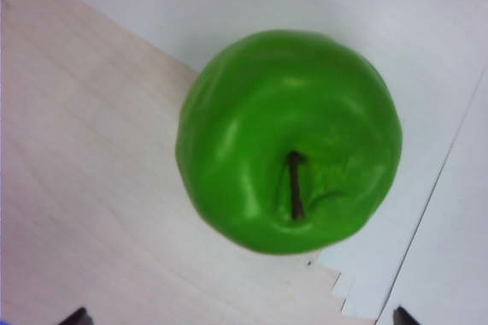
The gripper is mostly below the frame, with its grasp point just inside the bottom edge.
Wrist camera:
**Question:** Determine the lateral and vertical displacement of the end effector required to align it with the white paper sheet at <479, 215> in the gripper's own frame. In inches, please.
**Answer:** right 4.9 in, down 2.5 in

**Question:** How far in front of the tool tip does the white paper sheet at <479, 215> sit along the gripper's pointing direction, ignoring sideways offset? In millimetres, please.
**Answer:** 119 mm

